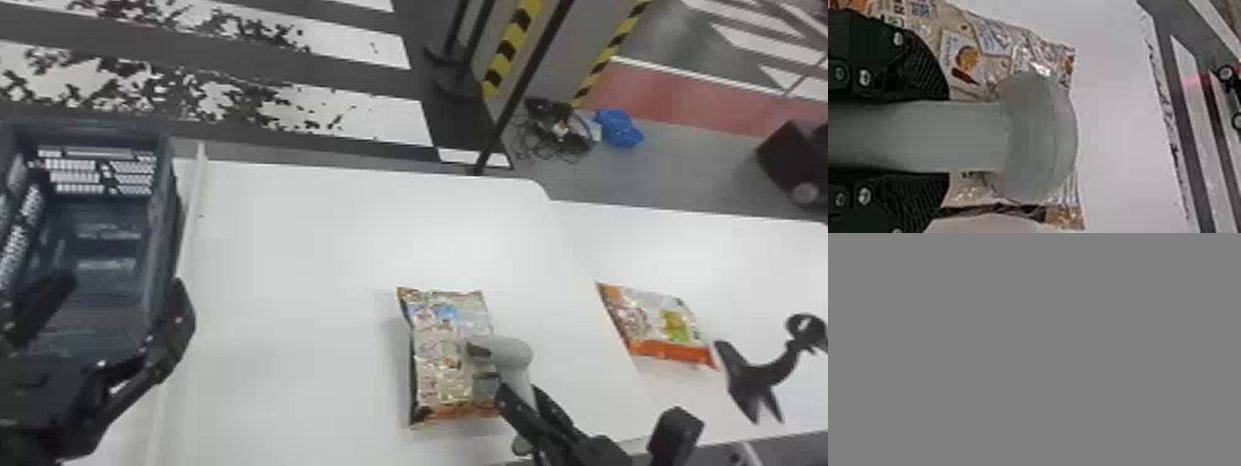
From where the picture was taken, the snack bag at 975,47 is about 0.28 m away.
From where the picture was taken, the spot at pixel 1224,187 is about 3.37 m away.
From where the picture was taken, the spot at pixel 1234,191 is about 3.57 m away.
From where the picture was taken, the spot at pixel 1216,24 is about 5.30 m away.
